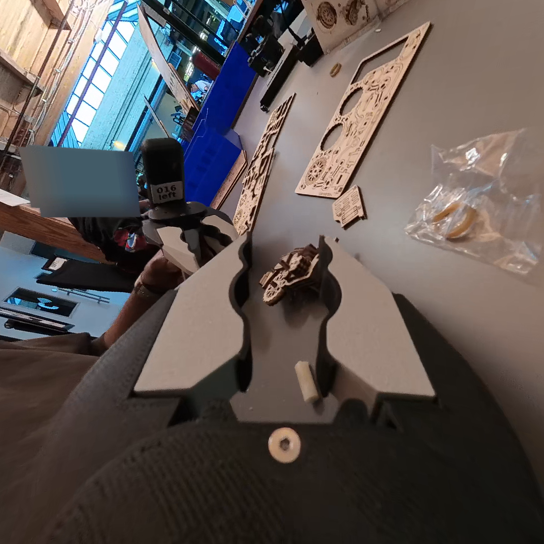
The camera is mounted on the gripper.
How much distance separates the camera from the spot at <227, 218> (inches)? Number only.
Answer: 13.4
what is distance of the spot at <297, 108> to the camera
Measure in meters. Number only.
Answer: 0.422
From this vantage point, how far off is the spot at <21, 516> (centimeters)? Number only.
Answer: 18.9
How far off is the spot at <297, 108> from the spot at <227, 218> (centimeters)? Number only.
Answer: 23.6
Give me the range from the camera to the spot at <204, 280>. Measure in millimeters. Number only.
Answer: 99
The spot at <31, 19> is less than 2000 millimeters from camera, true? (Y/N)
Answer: N
